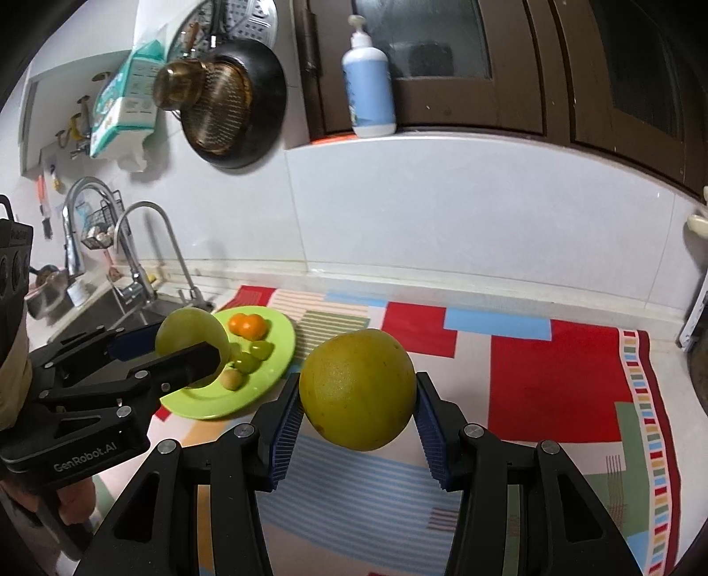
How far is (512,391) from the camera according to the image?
0.259 meters

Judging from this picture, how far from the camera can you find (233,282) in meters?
0.521

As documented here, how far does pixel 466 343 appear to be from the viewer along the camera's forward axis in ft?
1.087

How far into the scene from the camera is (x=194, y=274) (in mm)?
565

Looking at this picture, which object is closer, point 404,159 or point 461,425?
point 461,425

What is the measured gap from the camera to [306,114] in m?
0.359

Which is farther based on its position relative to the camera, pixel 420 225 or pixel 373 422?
pixel 420 225

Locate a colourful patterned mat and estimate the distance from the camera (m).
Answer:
(553,381), 0.250 m

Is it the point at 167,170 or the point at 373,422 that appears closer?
the point at 373,422

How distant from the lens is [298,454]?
23.2 cm

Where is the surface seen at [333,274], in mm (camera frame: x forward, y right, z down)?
(435, -39, -48)

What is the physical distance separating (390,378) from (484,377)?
0.240m

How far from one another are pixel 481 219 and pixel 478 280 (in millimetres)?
88

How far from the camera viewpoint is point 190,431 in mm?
251

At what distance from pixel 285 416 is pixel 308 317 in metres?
0.329

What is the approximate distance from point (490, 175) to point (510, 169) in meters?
0.028

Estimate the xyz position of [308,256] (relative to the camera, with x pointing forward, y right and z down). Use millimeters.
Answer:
(441, -82, -80)

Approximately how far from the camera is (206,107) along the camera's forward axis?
282 millimetres

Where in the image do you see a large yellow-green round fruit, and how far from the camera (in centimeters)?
[357,390], 8.8 centimeters
